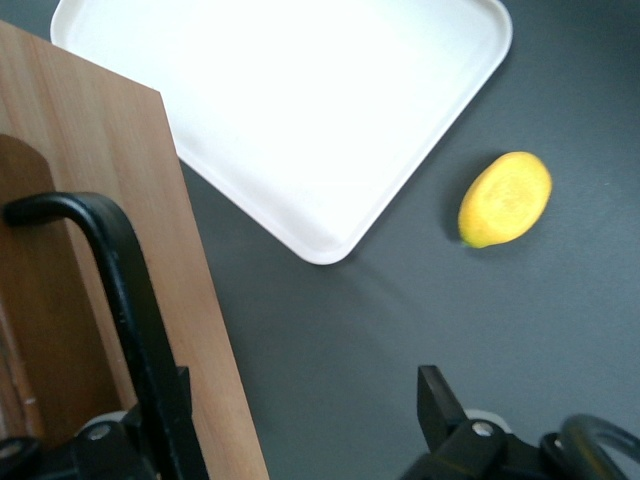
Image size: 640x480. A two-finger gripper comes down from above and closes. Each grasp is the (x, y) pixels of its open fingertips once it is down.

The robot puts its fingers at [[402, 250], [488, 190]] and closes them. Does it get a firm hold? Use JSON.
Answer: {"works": false, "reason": "finger_hits_object"}

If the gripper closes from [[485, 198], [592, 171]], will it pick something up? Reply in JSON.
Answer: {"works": false, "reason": "finger_hits_object"}

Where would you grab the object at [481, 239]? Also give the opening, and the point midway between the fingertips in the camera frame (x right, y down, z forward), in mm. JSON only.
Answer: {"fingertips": [[460, 175], [535, 228]], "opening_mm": 78, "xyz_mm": [149, -34, 330]}

